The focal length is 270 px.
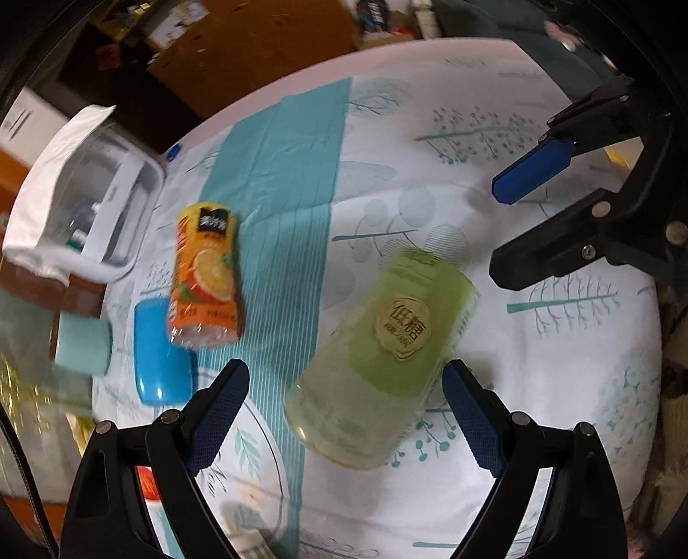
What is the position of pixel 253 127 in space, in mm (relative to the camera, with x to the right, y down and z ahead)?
(-137, -256, 337)

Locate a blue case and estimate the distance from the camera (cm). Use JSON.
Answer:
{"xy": [159, 357], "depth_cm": 19.3}

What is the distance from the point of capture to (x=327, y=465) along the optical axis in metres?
0.156

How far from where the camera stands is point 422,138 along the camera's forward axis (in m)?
0.205

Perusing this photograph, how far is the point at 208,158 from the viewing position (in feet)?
1.209

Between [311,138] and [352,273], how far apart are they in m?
0.183

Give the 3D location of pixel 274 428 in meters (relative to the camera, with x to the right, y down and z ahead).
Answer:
(-0.052, 0.105, 0.180)

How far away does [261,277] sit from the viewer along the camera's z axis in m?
0.228

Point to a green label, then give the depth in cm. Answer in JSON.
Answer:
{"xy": [383, 357], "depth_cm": 10.9}

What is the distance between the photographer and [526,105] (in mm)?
170

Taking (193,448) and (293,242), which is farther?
(293,242)

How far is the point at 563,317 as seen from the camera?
0.404 feet

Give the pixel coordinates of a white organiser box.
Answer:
[81, 202]

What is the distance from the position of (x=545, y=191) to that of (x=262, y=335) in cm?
25.4

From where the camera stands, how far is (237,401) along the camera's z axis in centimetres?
9.9

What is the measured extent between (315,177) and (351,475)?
255 millimetres

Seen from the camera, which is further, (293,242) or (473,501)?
(293,242)

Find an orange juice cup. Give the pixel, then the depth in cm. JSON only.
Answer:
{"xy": [206, 275], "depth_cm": 18.9}

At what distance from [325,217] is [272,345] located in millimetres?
115

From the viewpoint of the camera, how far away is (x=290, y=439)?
0.565ft

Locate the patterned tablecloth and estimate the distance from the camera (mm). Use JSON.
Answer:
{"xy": [559, 387], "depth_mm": 112}

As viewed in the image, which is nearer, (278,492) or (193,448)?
(193,448)

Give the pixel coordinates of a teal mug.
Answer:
(83, 344)
